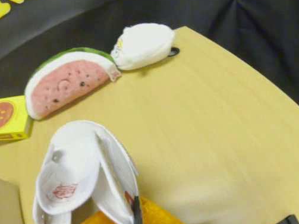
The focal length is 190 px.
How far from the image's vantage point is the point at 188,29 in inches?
27.74

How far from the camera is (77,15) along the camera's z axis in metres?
0.601

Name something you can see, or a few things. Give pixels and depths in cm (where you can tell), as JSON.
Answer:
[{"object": "wooden table", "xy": [228, 133], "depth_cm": 34.7}, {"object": "white shoe", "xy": [76, 175]}, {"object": "watermelon-slice plush", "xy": [67, 83], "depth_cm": 47.9}, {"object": "white plush", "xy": [143, 46], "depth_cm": 48.9}]

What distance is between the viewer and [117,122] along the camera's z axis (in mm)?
451

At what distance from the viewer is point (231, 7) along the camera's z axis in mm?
792

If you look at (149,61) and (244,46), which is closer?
(149,61)

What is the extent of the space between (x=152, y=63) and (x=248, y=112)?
1.035 ft

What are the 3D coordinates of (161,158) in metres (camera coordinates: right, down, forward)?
(0.023, 0.100, 0.350)

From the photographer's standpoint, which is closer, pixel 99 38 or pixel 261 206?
pixel 261 206

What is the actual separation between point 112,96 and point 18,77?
1.574 ft

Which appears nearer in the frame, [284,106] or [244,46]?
[284,106]

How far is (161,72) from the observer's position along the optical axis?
0.539 metres

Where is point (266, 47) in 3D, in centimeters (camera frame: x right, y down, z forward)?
(56.4, -35.2, 73.7)

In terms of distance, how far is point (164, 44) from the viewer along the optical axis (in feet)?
1.627

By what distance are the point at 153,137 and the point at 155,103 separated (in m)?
0.108

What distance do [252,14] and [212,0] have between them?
0.681 feet

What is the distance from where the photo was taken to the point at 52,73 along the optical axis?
0.457 meters

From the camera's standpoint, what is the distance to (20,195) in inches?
13.87
